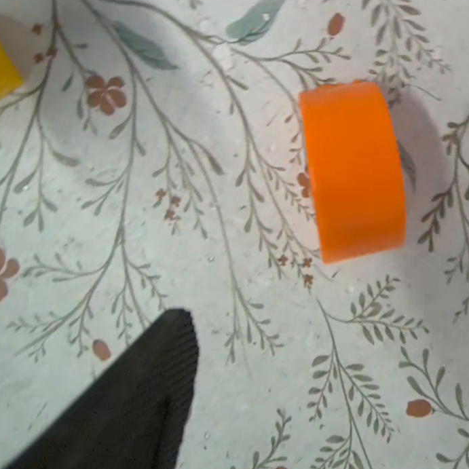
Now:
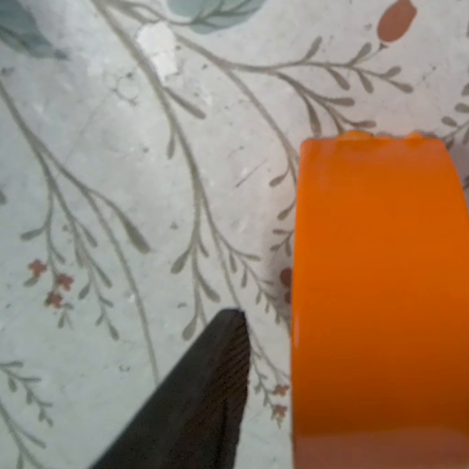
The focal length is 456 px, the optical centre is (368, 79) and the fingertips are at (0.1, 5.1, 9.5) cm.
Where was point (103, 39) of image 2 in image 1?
[196, 55]
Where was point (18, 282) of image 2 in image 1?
[149, 206]
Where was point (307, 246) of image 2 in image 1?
[310, 144]
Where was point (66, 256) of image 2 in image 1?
[176, 184]
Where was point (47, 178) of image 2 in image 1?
[167, 136]
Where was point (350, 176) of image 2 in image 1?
[326, 102]
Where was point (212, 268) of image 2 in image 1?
[258, 179]
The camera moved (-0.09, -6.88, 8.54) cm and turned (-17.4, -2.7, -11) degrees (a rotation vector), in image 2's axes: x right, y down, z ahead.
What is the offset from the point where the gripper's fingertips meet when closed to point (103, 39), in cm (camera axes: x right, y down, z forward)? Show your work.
Same point in image 1: (196, 55)
Lens distortion: small
Without the rotation = (196, 55) rotated by (17.4, 2.7, 11) degrees = (230, -122)
Parallax in y = -122 − 39 = -161 px
Pixels from centre = -122 − 79 = -201 px
Depth = (focal length × move down − pixels from centre × move ahead) / parallax = (456 × (-6.88) − (-201) × 8.54) / (-161) = (-3137.28 − (-1716.54)) / (-161) = -1420.74 / (-161) = 8.8 cm
Right of the camera = (x − centre x) × depth / focal length = (103 − 368) × 8.8 / 456 = -5.1 cm
Down from the camera = (y − centre y) × depth / focal length = (39 − 79) × 8.8 / 456 = -0.8 cm
From the fingertips = (right, down, depth) − fingertips = (-5.1, -0.8, 8.8) − (0.1, 5.1, 9.5) = (-5.2, -5.9, -0.7) cm
Between the fingers? no
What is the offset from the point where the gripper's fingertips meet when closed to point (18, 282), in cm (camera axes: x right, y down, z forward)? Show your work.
Same point in image 1: (149, 206)
Lens distortion: small
Without the rotation = (149, 206) rotated by (17.4, 2.7, 11) degrees = (173, 24)
Parallax in y = 24 − 282 = -258 px
Pixels from centre = 24 − 79 = -55 px
Depth = (focal length × move down − pixels from centre × move ahead) / parallax = (456 × (-6.88) − (-55) × 8.54) / (-258) = (-3137.28 − (-469.7)) / (-258) = -2667.58 / (-258) = 10.3 cm
Right of the camera ≈ -7.9 cm
Down from the camera ≈ 4.3 cm
From the fingertips = (right, down, depth) − fingertips = (-7.9, 4.3, 10.3) − (0.1, 5.1, 9.5) = (-8.0, -0.8, 0.8) cm
Between the fingers? no
